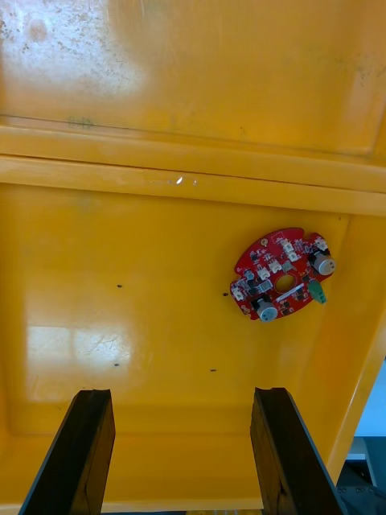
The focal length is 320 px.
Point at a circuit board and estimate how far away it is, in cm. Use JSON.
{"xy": [260, 270], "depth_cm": 26.5}
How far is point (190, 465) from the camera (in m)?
0.32
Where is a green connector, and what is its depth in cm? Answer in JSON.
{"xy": [315, 288], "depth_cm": 27.9}
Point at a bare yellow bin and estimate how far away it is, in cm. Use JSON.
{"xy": [130, 175], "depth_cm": 18.2}
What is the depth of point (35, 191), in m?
0.24
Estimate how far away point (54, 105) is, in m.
0.22
